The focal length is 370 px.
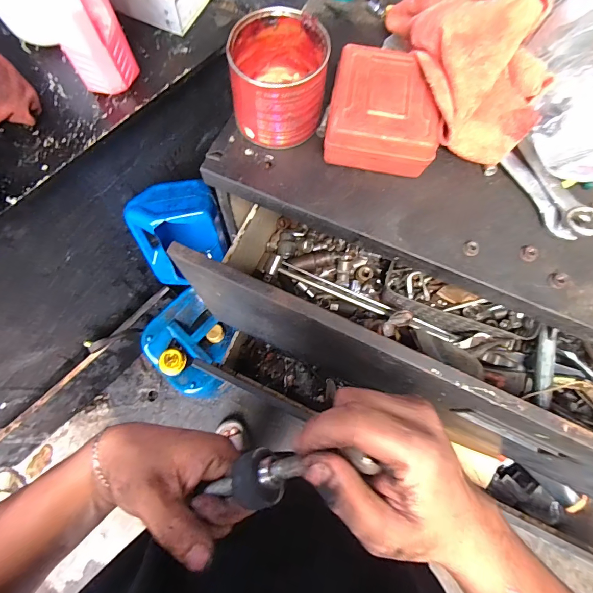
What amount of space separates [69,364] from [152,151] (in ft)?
2.500

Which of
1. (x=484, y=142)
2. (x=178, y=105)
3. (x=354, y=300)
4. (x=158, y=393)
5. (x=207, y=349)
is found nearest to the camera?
(x=484, y=142)

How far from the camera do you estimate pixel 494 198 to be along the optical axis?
41.2 cm

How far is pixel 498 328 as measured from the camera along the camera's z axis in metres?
0.630

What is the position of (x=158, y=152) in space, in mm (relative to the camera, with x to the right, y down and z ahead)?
(-335, -352, 858)

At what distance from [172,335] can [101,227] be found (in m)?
0.374

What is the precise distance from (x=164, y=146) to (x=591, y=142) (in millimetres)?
815

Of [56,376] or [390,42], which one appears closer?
[390,42]

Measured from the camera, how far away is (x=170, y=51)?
0.676 metres

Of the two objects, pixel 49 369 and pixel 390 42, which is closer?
pixel 390 42

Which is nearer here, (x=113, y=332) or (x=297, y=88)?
(x=297, y=88)

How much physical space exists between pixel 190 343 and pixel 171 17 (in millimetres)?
798

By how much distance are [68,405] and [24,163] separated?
915mm

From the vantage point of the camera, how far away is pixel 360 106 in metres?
0.372

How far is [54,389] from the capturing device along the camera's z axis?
3.780 ft

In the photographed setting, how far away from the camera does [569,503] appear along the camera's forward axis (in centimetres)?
76.6

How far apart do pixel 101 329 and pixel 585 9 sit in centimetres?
128.6

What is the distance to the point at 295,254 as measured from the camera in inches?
27.65

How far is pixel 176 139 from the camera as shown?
87.6 centimetres

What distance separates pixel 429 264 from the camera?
1.291 ft

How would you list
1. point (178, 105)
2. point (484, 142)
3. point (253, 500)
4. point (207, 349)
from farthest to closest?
1. point (207, 349)
2. point (178, 105)
3. point (484, 142)
4. point (253, 500)

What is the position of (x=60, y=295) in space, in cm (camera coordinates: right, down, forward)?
(-59.2, -0.6, 90.4)

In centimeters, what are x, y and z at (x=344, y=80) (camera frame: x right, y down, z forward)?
(5.1, -23.3, 38.3)
